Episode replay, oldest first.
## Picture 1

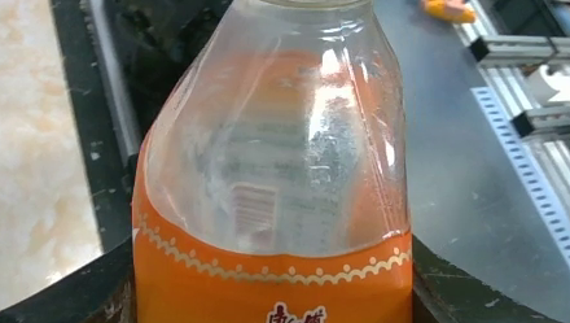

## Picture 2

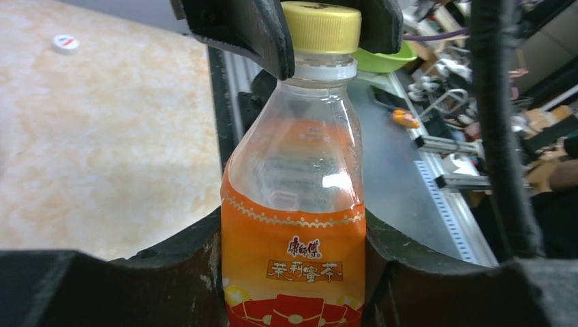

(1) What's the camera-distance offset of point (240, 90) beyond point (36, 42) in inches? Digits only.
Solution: 6.3
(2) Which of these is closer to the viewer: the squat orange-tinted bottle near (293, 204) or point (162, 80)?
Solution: squat orange-tinted bottle near (293, 204)
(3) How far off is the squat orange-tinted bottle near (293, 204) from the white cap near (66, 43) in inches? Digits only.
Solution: 21.4
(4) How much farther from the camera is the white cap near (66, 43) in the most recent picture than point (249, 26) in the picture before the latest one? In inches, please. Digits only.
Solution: 14.1
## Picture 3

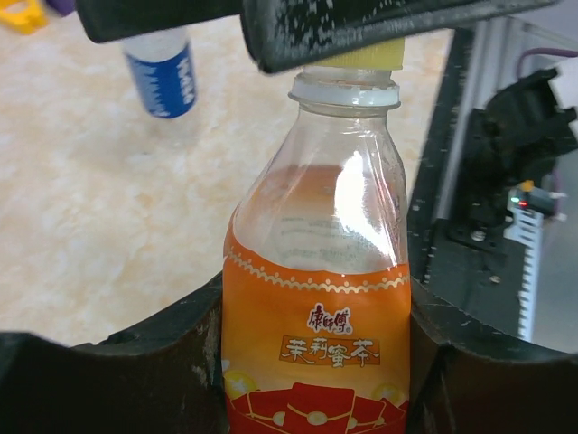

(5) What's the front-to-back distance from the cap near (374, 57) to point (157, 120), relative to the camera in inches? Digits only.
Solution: 14.6
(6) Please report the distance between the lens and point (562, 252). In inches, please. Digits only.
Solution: 17.8
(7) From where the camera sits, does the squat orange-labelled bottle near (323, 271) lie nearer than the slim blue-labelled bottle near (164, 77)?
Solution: yes
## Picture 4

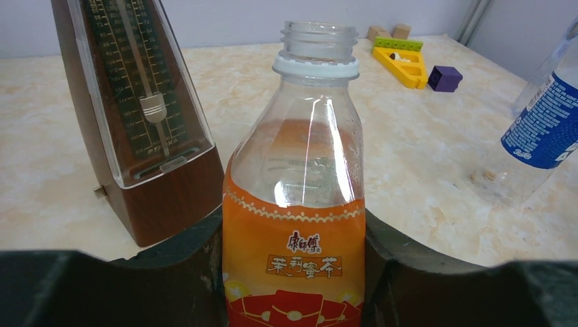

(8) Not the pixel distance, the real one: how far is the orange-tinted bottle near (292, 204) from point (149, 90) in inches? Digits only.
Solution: 6.0
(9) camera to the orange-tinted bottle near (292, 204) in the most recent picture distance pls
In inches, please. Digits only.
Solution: 3.5
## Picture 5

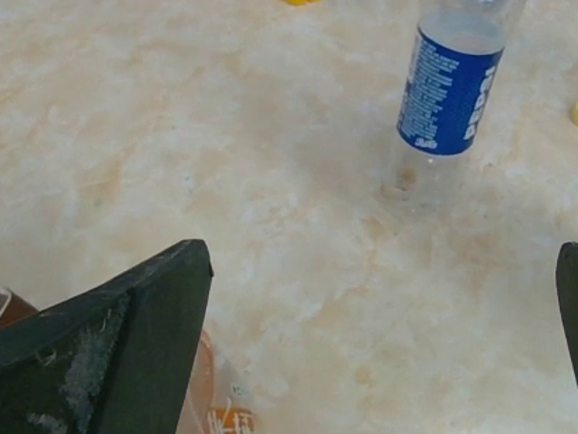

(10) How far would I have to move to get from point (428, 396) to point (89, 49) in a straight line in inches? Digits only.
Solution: 16.3
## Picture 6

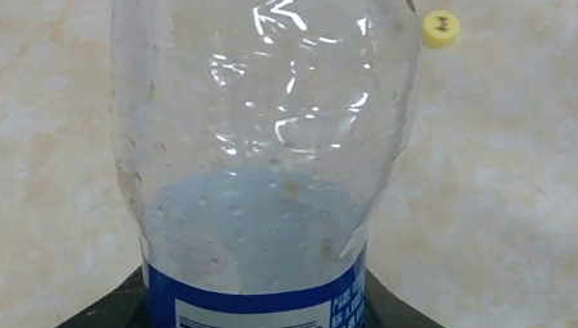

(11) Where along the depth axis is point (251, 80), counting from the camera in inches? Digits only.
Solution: 3.2
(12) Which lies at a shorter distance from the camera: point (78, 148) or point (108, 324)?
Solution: point (108, 324)
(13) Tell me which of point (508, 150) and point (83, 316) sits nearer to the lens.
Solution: point (83, 316)
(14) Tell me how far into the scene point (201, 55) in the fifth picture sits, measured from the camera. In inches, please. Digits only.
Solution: 21.9
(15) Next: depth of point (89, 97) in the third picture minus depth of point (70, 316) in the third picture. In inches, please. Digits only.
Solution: 3.6
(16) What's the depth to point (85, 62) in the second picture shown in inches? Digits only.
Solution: 18.1
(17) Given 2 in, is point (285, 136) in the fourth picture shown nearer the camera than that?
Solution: no
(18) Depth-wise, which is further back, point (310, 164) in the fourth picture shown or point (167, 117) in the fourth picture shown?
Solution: point (167, 117) in the fourth picture shown
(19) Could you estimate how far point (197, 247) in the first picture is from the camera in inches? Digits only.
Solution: 3.6
